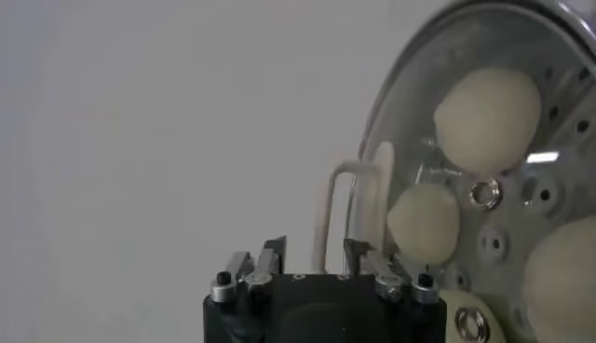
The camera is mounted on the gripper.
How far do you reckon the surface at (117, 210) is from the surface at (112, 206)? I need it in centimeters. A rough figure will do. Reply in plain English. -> Estimated: 1 cm.
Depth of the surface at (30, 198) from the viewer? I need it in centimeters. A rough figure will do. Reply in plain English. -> Somewhere near 44 cm.
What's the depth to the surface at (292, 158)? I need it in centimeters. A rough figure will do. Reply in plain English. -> Roughly 48 cm from the viewpoint.
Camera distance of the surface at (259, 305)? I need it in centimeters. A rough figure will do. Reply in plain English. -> Its depth is about 14 cm.
